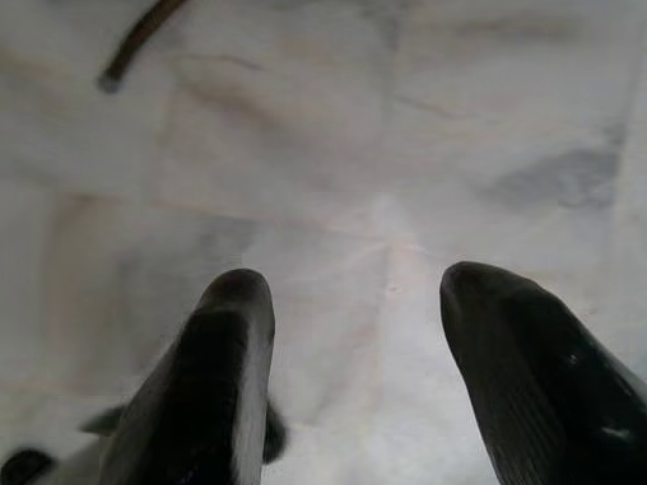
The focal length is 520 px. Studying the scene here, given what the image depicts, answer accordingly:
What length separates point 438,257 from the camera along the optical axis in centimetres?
69.0

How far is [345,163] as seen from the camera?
68.7 centimetres

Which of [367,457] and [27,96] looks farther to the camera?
[27,96]

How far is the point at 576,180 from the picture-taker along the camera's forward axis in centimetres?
72.5

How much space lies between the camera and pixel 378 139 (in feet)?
2.280

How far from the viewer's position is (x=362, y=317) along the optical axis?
676mm

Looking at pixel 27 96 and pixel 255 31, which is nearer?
pixel 255 31

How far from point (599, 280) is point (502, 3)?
0.441m

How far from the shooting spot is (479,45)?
30.13 inches

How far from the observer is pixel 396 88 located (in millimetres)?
709

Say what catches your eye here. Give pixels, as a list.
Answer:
- dark cable [157, 18]

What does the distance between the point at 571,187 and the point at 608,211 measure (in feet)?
0.196

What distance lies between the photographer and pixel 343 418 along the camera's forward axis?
66.4cm

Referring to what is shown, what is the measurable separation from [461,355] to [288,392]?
0.593 meters

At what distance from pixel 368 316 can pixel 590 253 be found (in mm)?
315

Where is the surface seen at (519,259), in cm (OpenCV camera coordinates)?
(26.2, 2.2, 69.9)

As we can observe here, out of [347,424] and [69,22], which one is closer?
[347,424]

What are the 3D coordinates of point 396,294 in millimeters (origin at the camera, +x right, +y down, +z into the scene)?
(96, 69, 682)
